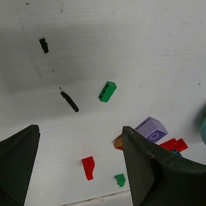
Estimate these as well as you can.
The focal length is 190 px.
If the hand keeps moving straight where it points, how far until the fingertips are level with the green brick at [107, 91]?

It's 6.7 cm.

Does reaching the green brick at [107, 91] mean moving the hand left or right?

For the green brick at [107, 91], it's right.

